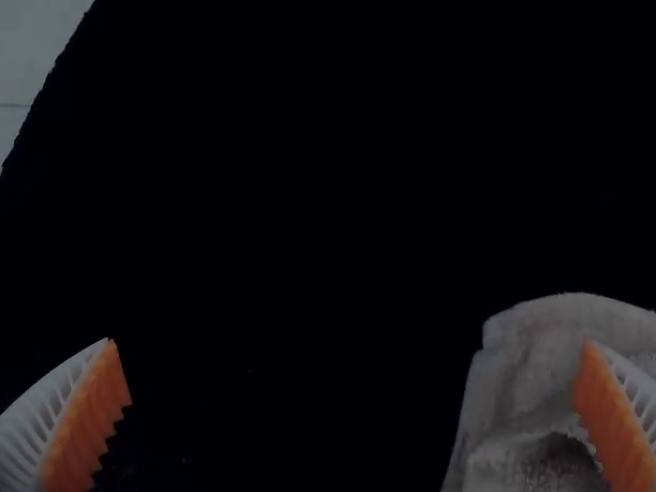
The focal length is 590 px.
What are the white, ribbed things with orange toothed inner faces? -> Gripper fingers
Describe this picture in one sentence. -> Two gripper fingers with orange inner faces reach over a black surface, with a rumpled grey cloth-like item at the lower right and a patch of pale grey surface at the upper left.
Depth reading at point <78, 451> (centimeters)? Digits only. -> 9.8
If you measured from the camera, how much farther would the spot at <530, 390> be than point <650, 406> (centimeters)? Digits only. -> 12.8
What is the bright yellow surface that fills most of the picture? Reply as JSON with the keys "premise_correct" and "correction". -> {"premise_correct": false, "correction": "The surface filling most of the picture is black, not yellow."}
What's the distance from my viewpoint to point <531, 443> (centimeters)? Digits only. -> 17.6
